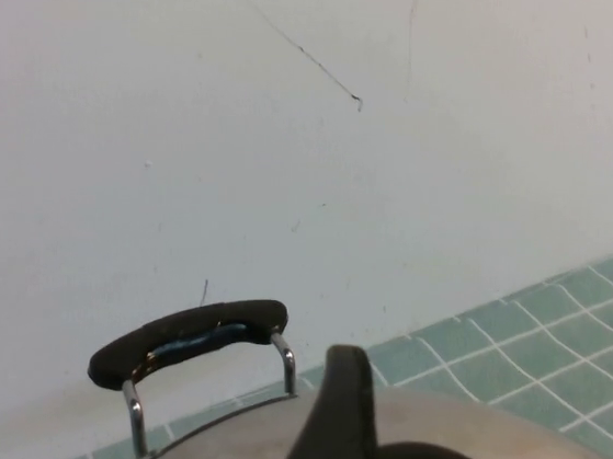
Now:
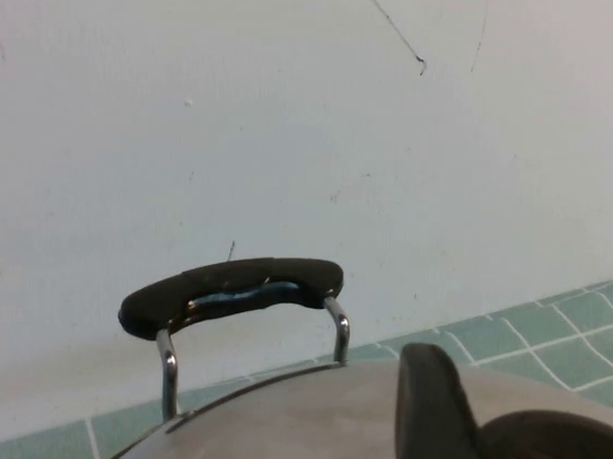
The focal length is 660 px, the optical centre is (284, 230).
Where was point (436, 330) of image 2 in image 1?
[408, 336]
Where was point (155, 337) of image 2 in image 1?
[121, 388]
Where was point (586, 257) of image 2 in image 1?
[541, 254]
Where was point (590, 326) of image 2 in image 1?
[551, 318]
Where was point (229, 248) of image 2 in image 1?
[203, 287]
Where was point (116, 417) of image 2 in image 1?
[114, 450]
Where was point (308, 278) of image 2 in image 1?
[255, 318]
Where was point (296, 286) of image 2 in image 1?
[245, 326]
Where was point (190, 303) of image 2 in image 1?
[149, 355]
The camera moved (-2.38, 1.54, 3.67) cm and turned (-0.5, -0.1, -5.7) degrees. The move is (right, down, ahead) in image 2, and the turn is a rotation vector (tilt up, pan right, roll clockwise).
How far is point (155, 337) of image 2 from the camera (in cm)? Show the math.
In image 1: (121, 388)
Lens distortion: small
Corrected for the turn = (121, 388) rotated by (0.5, 0.1, 5.7) degrees = (108, 365)
Parallax in x = 108 - 155 = -47 px
Pixels from centre = 108 - 284 = -176 px
Depth = (focal length × move right - pixels from centre × move ahead) / parallax = (660 × (-2.38) - (-176) × 3.67) / (-47) = (-1570.8 - (-645.92)) / (-47) = -924.88 / (-47) = 19.7 cm
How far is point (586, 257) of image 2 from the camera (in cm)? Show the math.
In image 1: (541, 254)
Lens distortion: small
Corrected for the turn = (541, 254) rotated by (0.5, 0.1, 5.7) degrees = (539, 274)
Parallax in x = 539 - 586 = -47 px
Pixels from centre = 539 - 284 = 255 px
Depth = (focal length × move right - pixels from centre × move ahead) / parallax = (660 × (-2.38) - 255 × 3.67) / (-47) = (-1570.8 - 935.85) / (-47) = -2506.65 / (-47) = 53.3 cm
